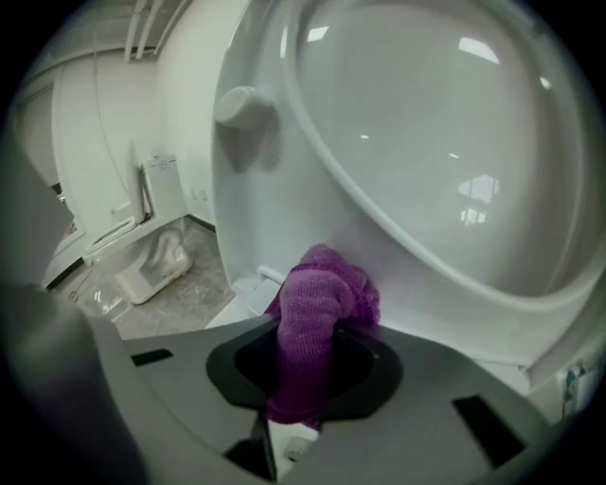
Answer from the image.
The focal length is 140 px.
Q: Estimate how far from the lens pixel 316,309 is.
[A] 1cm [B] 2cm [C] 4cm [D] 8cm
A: [D]
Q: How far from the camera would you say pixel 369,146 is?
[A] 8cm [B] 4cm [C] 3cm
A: [A]
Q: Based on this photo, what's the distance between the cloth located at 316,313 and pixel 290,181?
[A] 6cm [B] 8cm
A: [B]
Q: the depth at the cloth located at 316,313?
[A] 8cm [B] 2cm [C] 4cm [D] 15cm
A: [A]
